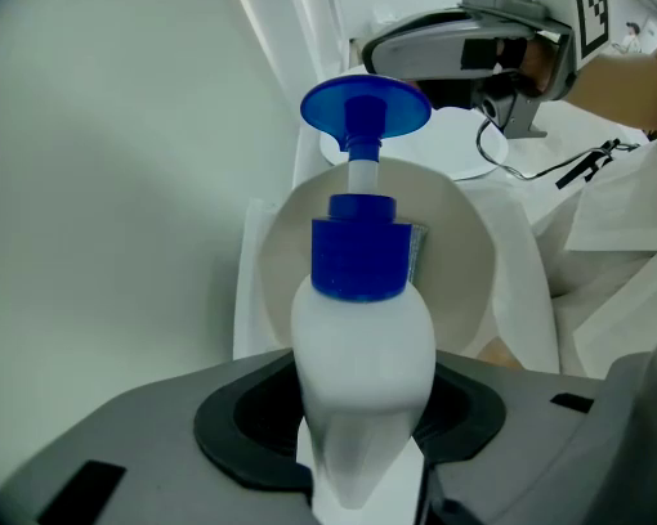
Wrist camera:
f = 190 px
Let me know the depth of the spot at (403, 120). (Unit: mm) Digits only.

76

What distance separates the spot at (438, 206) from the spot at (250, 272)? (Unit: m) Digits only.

0.316

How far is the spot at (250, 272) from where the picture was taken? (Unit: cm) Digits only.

31.5

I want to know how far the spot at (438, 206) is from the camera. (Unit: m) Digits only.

0.259

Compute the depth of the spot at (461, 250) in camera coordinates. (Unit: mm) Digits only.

231

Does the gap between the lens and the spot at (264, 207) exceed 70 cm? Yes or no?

no

